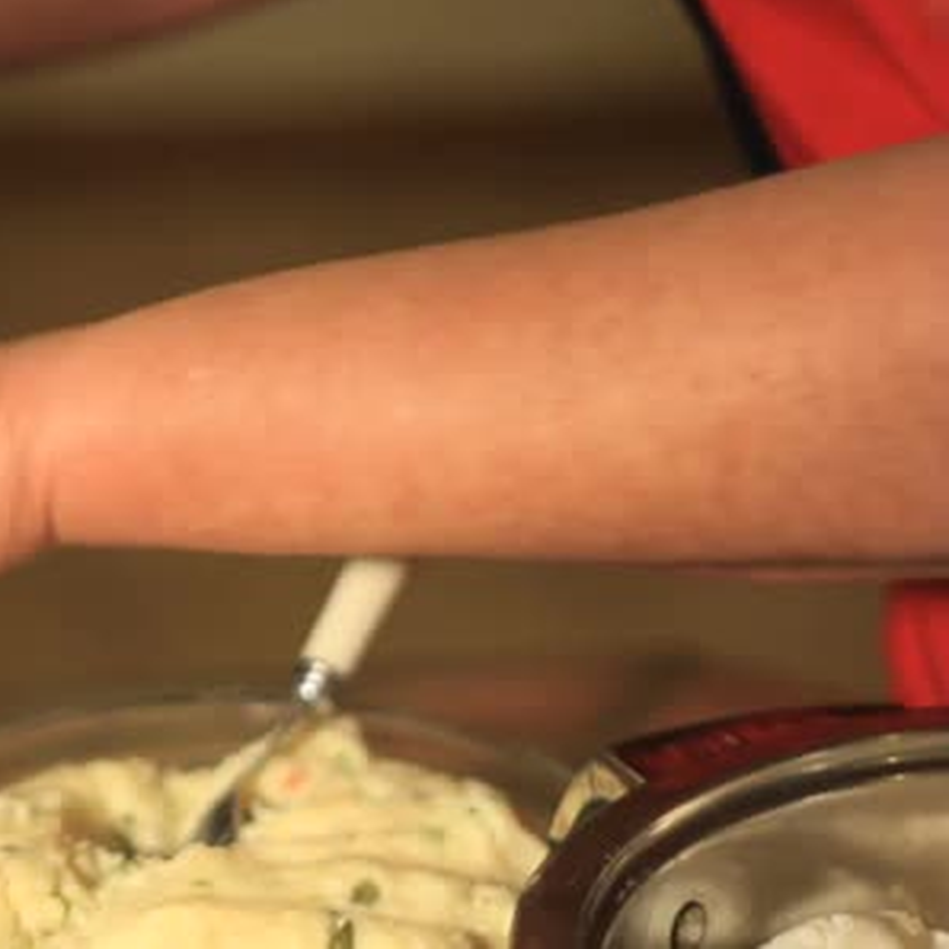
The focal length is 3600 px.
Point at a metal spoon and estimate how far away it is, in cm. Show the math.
Position in the image: (311, 682)
Edge pixels: (206, 845), (388, 560)
Apparent size = sqrt((388 - 206)^2 + (845 - 560)^2) = 338 px
Physical size ≈ 8.5 cm
Depth = focal length * physical size / apparent size = 3600 * 8.5 / 338 = 90.5 cm
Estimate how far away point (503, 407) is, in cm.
83.0
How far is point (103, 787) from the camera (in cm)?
90.2
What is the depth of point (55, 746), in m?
0.92
